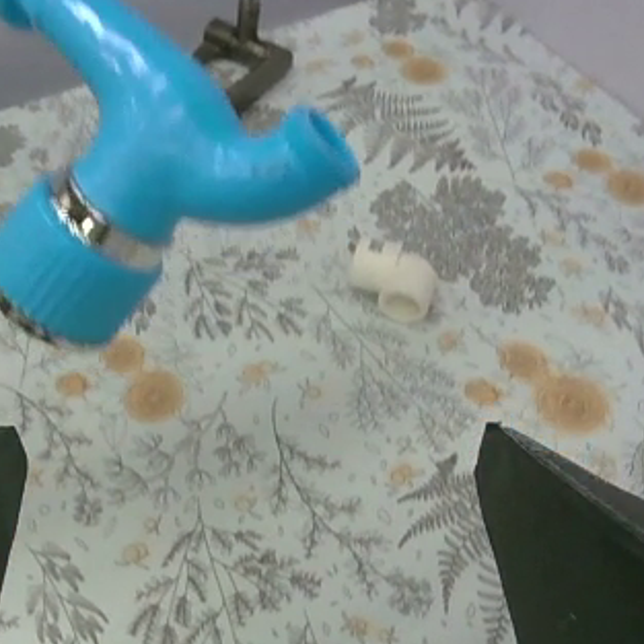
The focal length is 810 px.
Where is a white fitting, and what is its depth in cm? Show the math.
Location: (383, 270)
Edge pixels: (352, 257), (431, 302)
Apparent span = √((431 − 352)² + (302 − 257)²) = 91 px
Real span ≈ 6.0 cm
Depth = focal length × real span ÷ apparent span = 810 × 6.0 ÷ 91 = 53.4 cm
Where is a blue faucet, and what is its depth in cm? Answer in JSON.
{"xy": [73, 258], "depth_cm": 17.8}
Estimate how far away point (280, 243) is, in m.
0.60
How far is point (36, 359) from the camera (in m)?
0.54
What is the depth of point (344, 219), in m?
0.61
